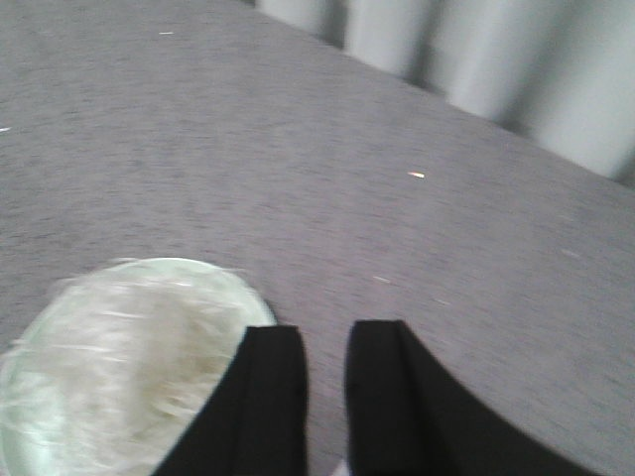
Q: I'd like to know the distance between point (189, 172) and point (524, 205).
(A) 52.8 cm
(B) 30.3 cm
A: (B)
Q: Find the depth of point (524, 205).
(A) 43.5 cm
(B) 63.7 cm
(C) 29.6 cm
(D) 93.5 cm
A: (A)
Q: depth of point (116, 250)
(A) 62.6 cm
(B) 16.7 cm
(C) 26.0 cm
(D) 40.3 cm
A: (D)
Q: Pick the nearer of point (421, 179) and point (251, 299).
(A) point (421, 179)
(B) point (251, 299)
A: (B)
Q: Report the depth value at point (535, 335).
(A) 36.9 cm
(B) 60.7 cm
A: (A)
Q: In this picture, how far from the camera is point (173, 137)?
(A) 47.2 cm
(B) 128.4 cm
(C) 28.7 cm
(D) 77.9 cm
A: (A)
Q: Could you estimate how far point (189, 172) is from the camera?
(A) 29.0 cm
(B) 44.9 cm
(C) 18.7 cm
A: (B)
